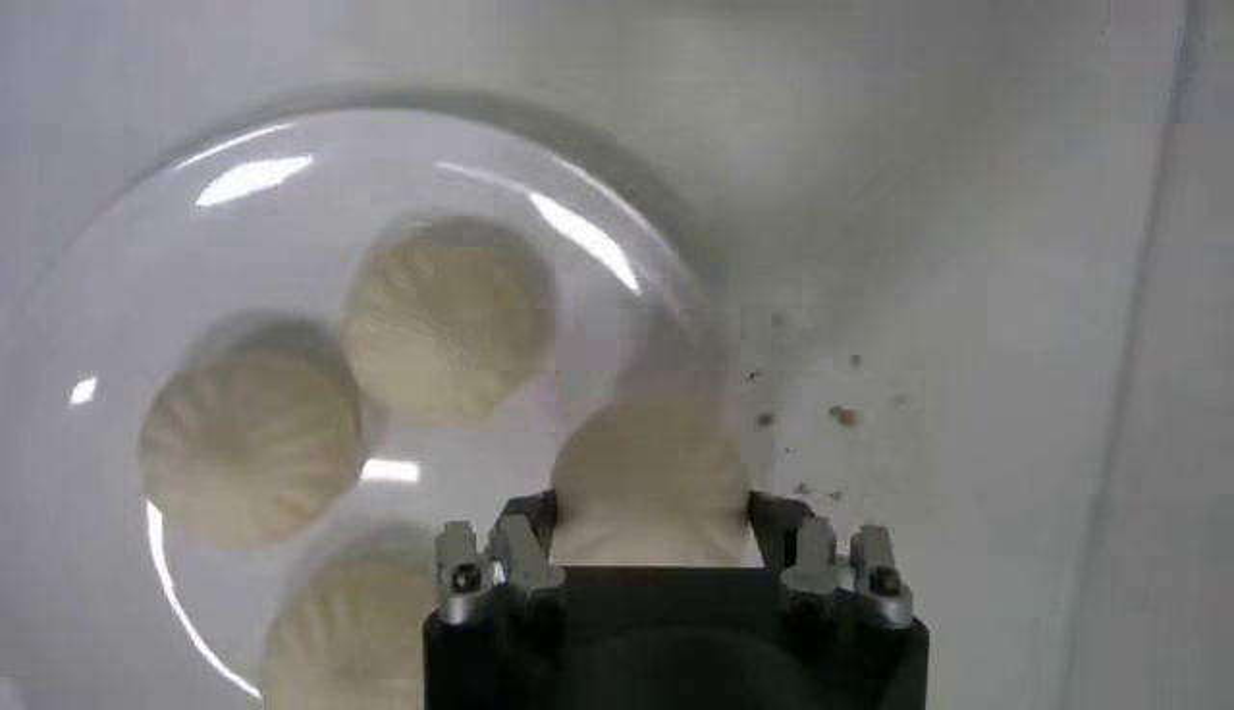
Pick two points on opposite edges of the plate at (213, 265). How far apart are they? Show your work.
True size ≈ 17.8 cm
Edges: (150, 176), (394, 540)
Size in the image = √((394 − 150)² + (540 − 176)²) = 438 px
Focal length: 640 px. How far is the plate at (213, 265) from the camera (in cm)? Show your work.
Distance from the camera = focal length × true size ÷ size in the image = 640 × 17.8 ÷ 438 = 26.0 cm
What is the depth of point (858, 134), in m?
0.31
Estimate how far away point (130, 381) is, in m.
0.26
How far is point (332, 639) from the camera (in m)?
0.25
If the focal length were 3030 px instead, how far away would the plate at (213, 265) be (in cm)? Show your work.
Distance from the camera = focal length × true size ÷ size in the image = 3030 × 17.8 ÷ 438 = 123.1 cm
